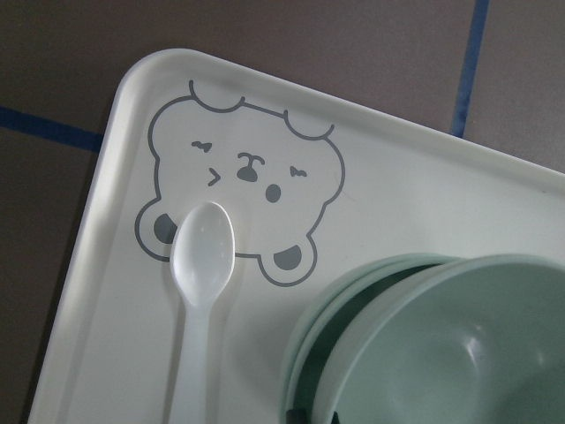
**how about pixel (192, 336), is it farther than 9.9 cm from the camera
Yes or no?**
Yes

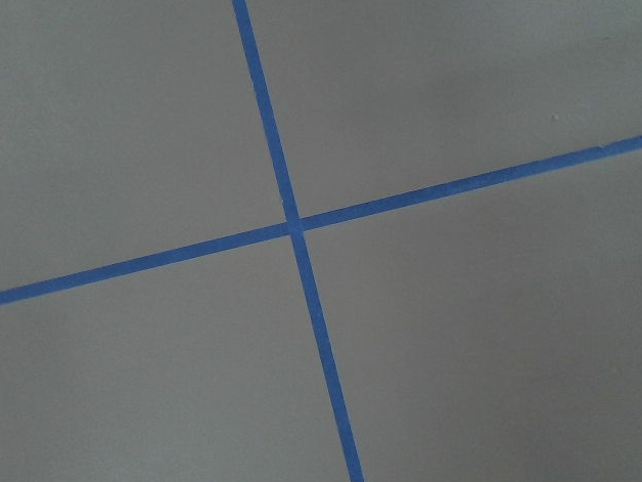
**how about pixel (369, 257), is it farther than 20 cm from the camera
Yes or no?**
Yes

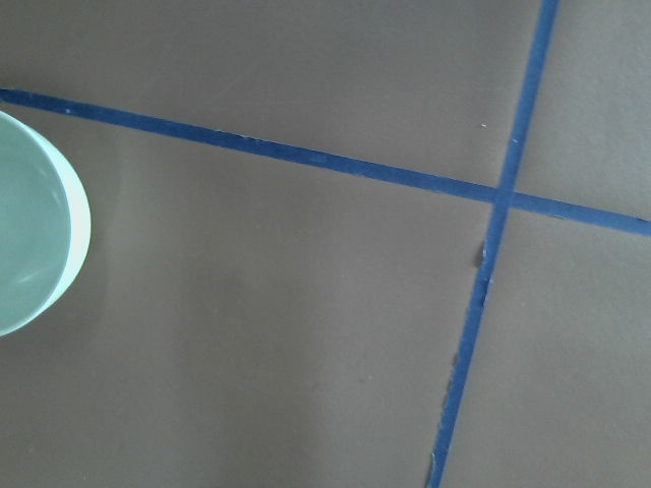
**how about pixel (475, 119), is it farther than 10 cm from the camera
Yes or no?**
Yes

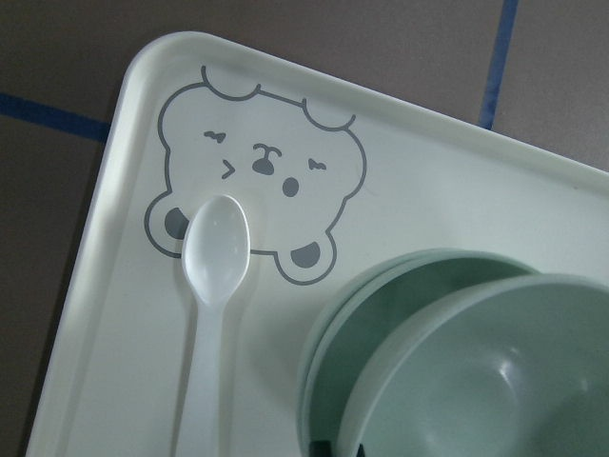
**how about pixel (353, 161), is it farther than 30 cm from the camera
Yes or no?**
No

